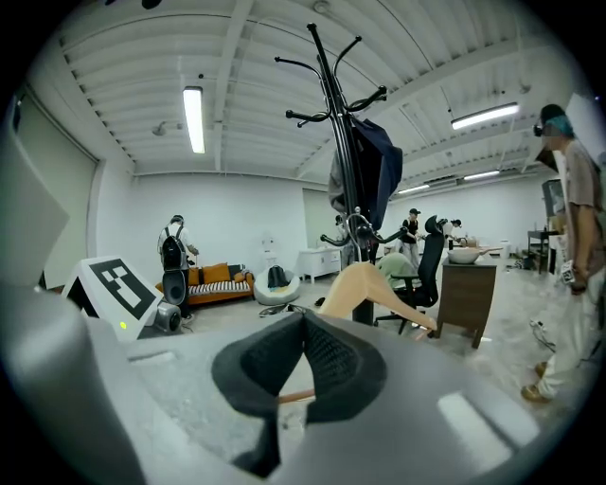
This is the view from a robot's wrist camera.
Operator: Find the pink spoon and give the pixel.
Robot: not in this picture
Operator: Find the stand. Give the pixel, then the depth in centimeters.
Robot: (347,171), 30 cm
